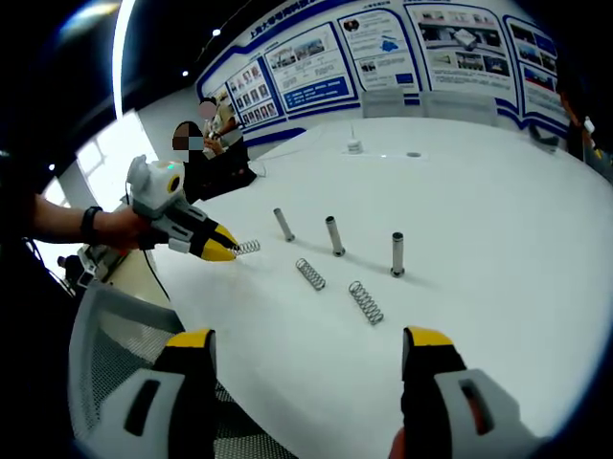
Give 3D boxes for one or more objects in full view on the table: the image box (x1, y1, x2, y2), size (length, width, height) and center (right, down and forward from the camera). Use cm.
metal rod: [391, 232, 405, 277]; [1.4, 1.0, 5.7]; [9.6, 2.9, 19.7] cm
metal rod: [326, 216, 346, 257]; [1.4, 1.2, 5.7]; [3.7, 1.0, 25.3] cm

